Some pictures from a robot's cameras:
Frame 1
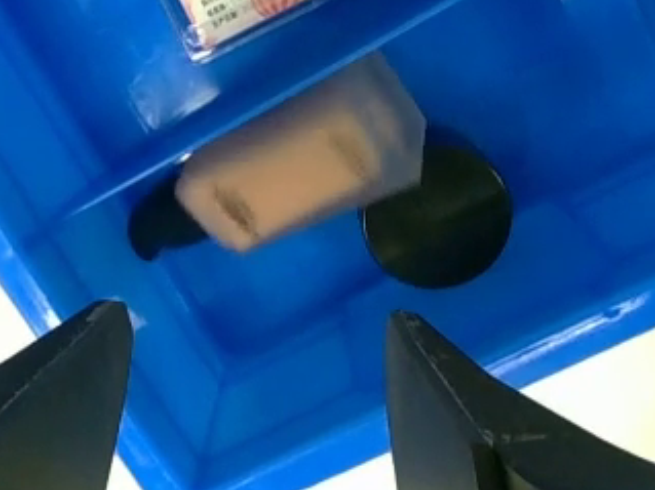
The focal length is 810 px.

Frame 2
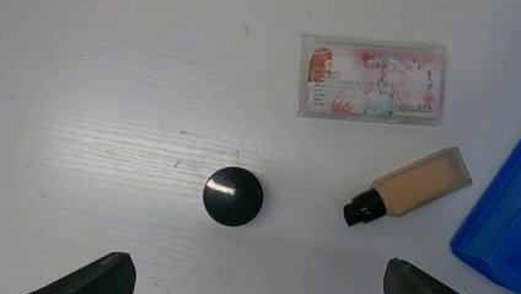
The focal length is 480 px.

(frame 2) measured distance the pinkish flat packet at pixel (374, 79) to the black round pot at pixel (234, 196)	148mm
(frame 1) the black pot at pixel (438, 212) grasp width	46mm
